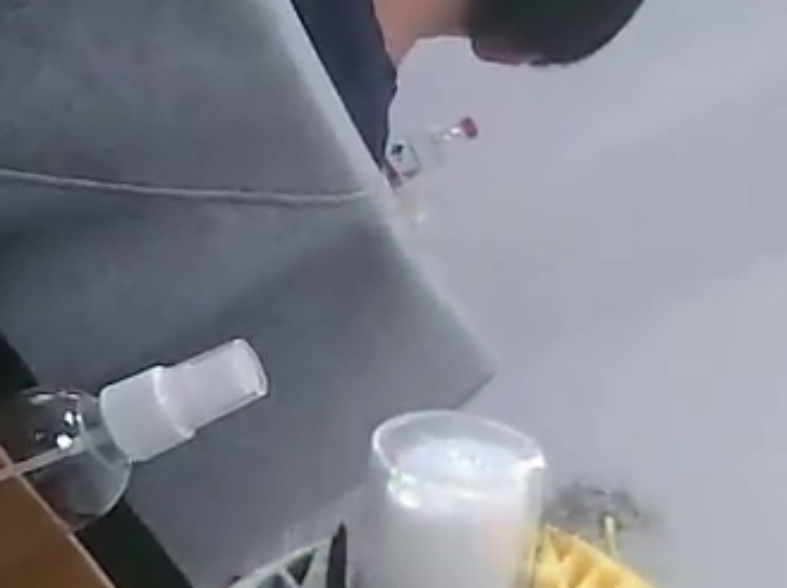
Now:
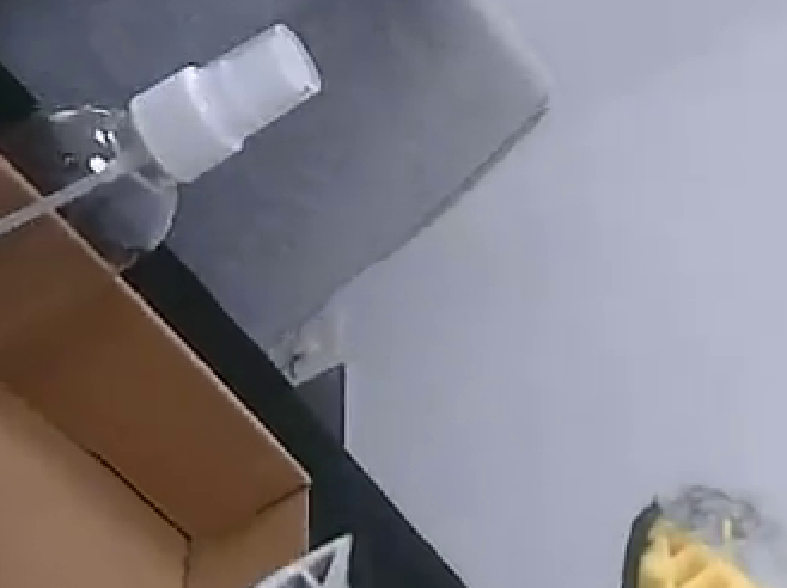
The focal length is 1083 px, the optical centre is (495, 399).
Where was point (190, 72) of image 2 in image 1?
[157, 371]
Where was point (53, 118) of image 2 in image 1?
[32, 400]
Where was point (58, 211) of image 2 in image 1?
[24, 476]
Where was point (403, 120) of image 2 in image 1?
[360, 390]
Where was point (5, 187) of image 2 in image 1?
out of view
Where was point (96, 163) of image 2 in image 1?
[63, 440]
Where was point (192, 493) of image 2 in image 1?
out of view
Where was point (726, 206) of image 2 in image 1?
[669, 481]
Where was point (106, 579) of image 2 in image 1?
out of view
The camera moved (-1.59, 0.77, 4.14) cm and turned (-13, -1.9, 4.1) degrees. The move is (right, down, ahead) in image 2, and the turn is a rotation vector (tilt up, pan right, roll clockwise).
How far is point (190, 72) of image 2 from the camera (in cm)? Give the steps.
Same point in image 1: (157, 371)
Lens distortion: small
With the camera's turn undone = (157, 371) rotated by (13, 1.9, -4.1) degrees = (177, 145)
Shift in y = 145 - 72 = 73 px
Pixels from centre = 145 - 399 = -254 px
Depth = (focal length · move down - pixels from centre · move ahead) / shift = (1083 · 0.77 - (-254) · 4.14) / 73 = (833.91 - (-1051.56)) / 73 = 1885.47 / 73 = 25.8 cm
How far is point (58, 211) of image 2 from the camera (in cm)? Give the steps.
Same point in image 1: (24, 476)
Lens distortion: small
With the camera's turn undone = (24, 476) rotated by (13, 1.9, -4.1) degrees = (61, 262)
Shift in y = 262 - 211 = 51 px
Pixels from centre = 262 - 399 = -137 px
Depth = (focal length · move down - pixels from centre · move ahead) / shift = (1083 · 0.77 - (-137) · 4.14) / 51 = (833.91 - (-567.18)) / 51 = 1401.09 / 51 = 27.5 cm
